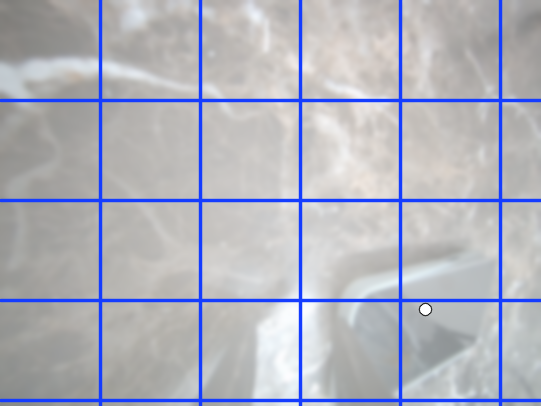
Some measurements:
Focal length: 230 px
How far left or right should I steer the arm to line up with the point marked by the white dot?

Right 3.4 inches.

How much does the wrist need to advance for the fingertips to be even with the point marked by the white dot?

Around 1.6 inches.

